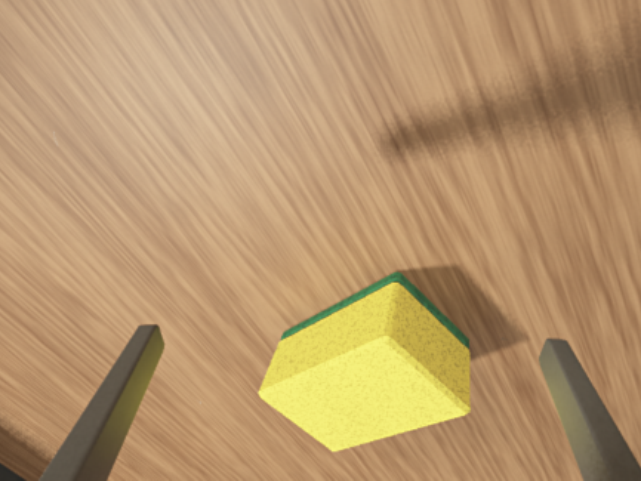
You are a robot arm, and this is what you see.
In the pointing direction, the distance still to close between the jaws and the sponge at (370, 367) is 0.036 metres.
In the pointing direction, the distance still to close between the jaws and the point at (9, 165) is 0.108 metres.
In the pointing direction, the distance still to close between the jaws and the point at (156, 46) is 0.088 metres.
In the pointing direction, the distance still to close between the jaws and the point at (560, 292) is 0.061 metres.
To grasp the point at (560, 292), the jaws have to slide right.
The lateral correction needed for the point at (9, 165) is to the left.
